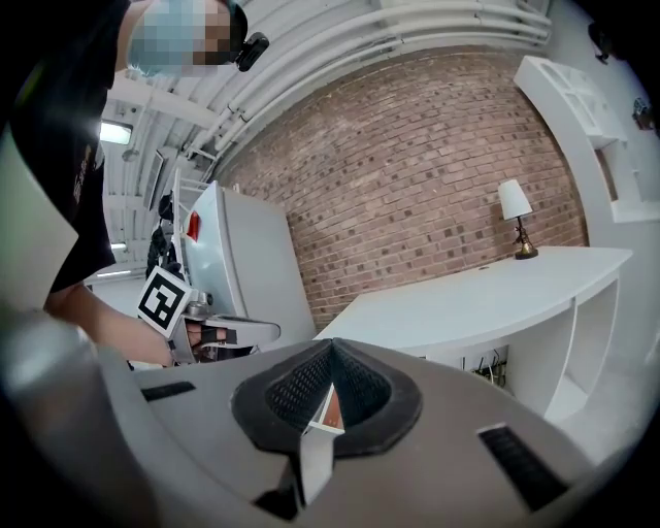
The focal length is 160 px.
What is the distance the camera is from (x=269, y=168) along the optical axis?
4.219 ft

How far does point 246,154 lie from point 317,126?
91.8cm

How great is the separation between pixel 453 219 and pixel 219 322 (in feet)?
3.523

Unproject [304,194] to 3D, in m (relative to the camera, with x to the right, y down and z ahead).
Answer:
(-0.210, -0.512, 1.145)

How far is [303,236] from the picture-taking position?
46.25 inches

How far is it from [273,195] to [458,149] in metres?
1.431

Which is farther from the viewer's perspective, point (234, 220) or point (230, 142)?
point (230, 142)

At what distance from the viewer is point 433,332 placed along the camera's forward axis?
33.8 cm

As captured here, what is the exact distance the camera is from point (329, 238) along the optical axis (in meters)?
1.085

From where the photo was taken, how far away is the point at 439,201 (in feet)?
2.545

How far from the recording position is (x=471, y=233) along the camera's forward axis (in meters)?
0.713

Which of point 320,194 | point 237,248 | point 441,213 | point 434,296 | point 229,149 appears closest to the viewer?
point 434,296

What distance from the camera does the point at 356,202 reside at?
3.234 feet

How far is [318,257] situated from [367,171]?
26.94 inches

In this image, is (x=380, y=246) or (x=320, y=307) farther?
(x=320, y=307)

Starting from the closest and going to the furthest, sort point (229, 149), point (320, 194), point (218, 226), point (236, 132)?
1. point (218, 226)
2. point (320, 194)
3. point (236, 132)
4. point (229, 149)

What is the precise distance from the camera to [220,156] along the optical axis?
4.608 ft

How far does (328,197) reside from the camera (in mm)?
1065

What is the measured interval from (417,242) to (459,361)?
0.782 meters

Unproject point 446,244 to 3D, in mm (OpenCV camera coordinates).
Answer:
(659, -90, 784)

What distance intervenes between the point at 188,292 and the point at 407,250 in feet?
3.179

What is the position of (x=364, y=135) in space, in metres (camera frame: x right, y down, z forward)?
(0.230, -0.879, 0.916)

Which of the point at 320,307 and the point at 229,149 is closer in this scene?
the point at 320,307
